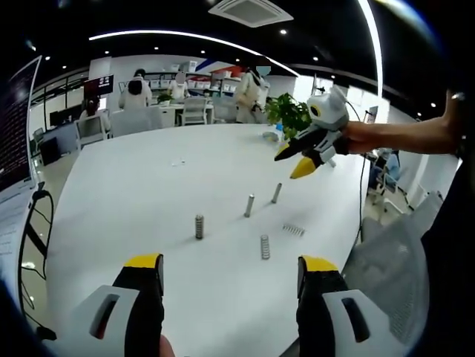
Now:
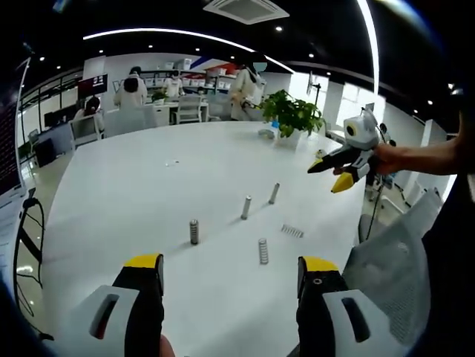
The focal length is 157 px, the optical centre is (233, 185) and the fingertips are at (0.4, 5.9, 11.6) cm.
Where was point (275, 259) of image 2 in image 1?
[276, 255]
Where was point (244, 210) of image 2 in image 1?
[247, 208]
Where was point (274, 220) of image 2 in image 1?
[276, 218]
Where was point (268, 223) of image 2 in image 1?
[270, 221]
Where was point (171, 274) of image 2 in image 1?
[175, 268]
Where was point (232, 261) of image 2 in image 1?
[235, 256]
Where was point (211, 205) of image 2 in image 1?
[215, 203]
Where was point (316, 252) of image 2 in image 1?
[316, 252]
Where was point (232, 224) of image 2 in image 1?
[235, 221]
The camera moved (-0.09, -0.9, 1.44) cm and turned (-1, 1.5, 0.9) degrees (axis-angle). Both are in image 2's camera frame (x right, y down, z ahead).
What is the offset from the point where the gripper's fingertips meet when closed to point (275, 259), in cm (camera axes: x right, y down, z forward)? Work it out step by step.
Match in image 1: (276, 255)
Lens distortion: small
With the camera's turn undone = (276, 255) rotated by (1, -1.5, -0.9) degrees = (272, 251)
Parallax in y = 251 − 259 = -8 px, too small to triangulate
Estimated depth ≈ 26.2 cm
Right of the camera ≈ 7.8 cm
Down from the camera ≈ 13.8 cm
From the fingertips = (right, down, depth) − fingertips = (7.8, 13.8, 26.2) − (0.4, 5.9, 11.6) = (7.4, 7.9, 14.6) cm
Between the fingers? no
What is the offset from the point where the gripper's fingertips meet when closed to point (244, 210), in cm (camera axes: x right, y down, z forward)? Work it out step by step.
Match in image 1: (247, 208)
Lens distortion: small
With the camera's turn undone = (247, 208) rotated by (1, -1.5, -0.9) degrees = (243, 205)
Parallax in y = 205 − 210 = -5 px, too small to triangulate
Estimated depth ≈ 33.5 cm
Right of the camera = (x − centre x) × depth / focal length = (244 − 233) × 33.5 / 157 = 2.3 cm
Down from the camera = (y − centre y) × depth / focal length = (210 − 185) × 33.5 / 157 = 5.3 cm
From the fingertips = (right, down, depth) − fingertips = (2.3, 5.3, 33.5) − (0.4, 5.9, 11.6) = (1.9, -0.6, 21.9) cm
Between the fingers? no
